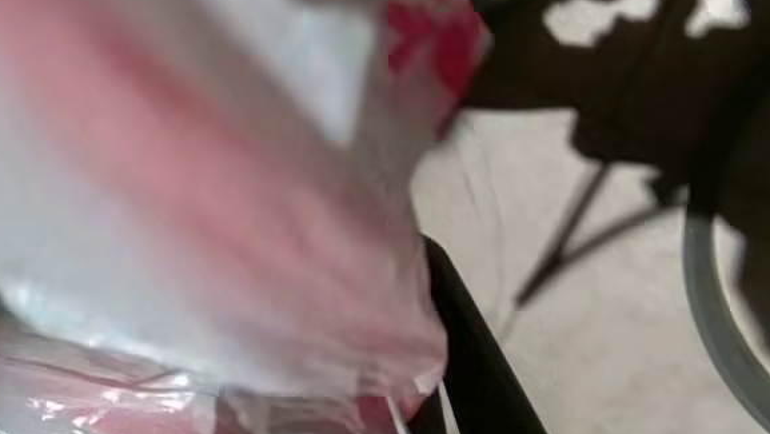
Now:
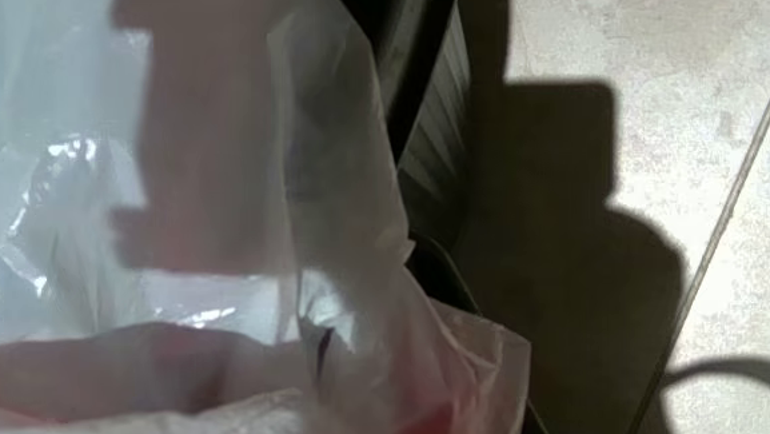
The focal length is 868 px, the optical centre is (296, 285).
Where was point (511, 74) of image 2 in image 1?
out of view
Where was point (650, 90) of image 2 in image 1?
out of view
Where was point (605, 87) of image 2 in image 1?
out of view
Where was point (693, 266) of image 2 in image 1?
out of view
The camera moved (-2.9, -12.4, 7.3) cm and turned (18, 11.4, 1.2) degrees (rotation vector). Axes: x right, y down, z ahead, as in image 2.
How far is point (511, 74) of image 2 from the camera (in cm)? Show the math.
In image 1: out of view, so can't triangulate
Depth by eye: about 33.9 cm
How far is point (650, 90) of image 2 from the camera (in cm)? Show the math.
In image 1: out of view, so can't triangulate
Depth by eye: about 32.4 cm
